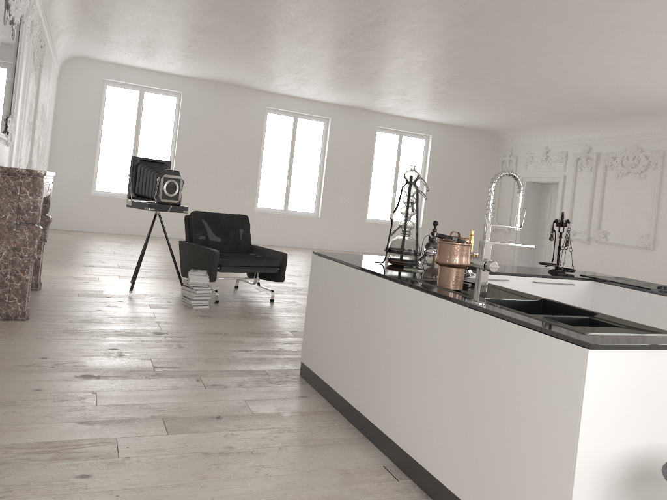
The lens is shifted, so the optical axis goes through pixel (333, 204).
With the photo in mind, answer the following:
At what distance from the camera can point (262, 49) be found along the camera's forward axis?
33.7 feet

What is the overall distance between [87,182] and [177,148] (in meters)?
2.12

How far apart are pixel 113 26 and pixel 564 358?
9.74 m

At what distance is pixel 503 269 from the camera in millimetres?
4270

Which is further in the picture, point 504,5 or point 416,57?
point 416,57

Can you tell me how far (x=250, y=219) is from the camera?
1437 centimetres

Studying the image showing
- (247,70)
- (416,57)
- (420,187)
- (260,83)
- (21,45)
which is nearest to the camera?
(21,45)

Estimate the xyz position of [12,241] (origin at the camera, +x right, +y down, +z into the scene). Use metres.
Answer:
(-2.60, 0.31, 4.66)

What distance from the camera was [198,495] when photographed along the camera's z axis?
2.34 m

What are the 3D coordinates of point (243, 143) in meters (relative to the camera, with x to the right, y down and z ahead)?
(-2.21, -1.49, 14.22)

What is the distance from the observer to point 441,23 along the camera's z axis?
7802 millimetres

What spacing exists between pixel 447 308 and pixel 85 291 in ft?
15.9

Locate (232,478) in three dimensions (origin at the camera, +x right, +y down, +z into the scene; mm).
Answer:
(-441, 1195, 2507)

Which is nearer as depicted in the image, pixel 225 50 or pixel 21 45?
pixel 21 45

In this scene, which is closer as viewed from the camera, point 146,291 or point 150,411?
point 150,411

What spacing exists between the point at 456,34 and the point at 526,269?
4675 millimetres

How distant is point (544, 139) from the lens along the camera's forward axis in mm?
15303

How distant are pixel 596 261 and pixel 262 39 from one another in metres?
9.22

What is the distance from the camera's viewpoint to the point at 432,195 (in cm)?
1643

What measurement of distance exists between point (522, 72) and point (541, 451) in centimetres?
884

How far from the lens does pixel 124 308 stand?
5567 mm

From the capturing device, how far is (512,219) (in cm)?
1618

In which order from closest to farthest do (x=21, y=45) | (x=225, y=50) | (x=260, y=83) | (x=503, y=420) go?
(x=503, y=420) < (x=21, y=45) < (x=225, y=50) < (x=260, y=83)
